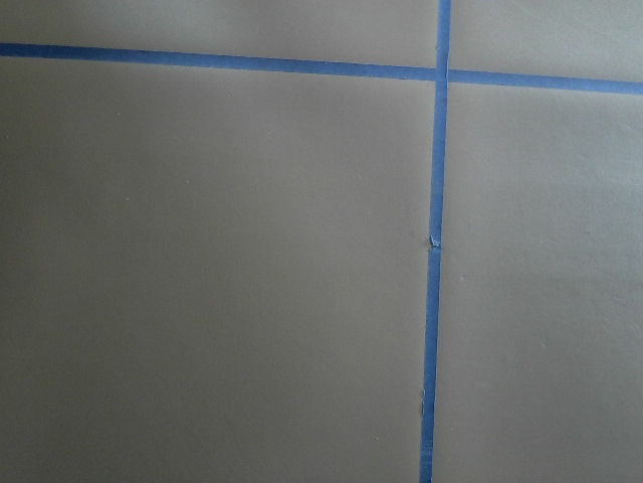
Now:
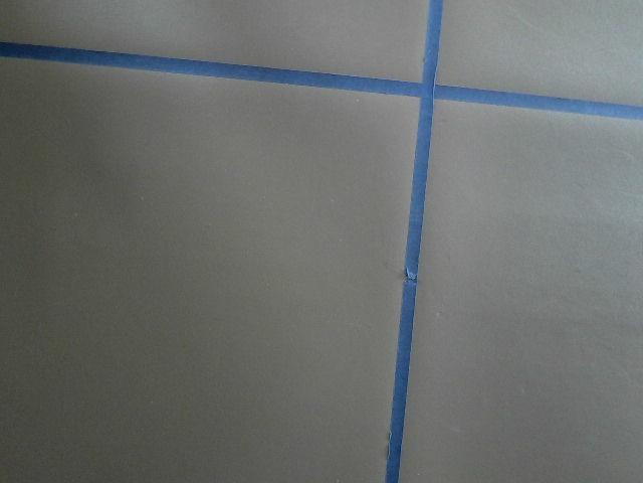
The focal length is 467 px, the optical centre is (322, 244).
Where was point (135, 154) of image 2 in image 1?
[179, 142]
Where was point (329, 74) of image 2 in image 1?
[352, 64]
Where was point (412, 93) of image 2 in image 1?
[428, 77]
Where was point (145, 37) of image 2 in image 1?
[186, 37]
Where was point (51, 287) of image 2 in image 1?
[106, 266]
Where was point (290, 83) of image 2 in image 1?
[318, 72]
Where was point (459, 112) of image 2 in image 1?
[471, 93]
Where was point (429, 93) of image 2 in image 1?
[443, 77]
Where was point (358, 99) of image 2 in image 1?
[379, 84]
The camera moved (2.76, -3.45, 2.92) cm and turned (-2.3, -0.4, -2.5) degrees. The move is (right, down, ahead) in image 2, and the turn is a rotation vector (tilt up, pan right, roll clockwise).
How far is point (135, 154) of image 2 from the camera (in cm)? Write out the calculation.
Match in image 1: (179, 142)
Lens distortion: small
Corrected for the turn = (179, 142) rotated by (2.3, 0.4, 2.5) degrees = (186, 116)
Parallax in x = 186 − 135 = 51 px
Pixels from centre = 186 − 322 = -136 px
Depth = (focal length × move right − pixels from centre × move ahead) ÷ parallax = (467 × 2.76 − (-136) × 2.92) ÷ 51 = (1288.92 − (-397.12)) ÷ 51 = 1686.04 ÷ 51 = 33.1 cm
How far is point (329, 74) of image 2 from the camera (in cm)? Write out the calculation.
Match in image 1: (352, 64)
Lens distortion: small
Corrected for the turn = (352, 64) rotated by (2.3, 0.4, 2.5) degrees = (364, 44)
Parallax in x = 364 − 329 = 35 px
Pixels from centre = 364 − 322 = 42 px
Depth = (focal length × move right − pixels from centre × move ahead) ÷ parallax = (467 × 2.76 − 42 × 2.92) ÷ 35 = (1288.92 − 122.64) ÷ 35 = 1166.28 ÷ 35 = 33.3 cm
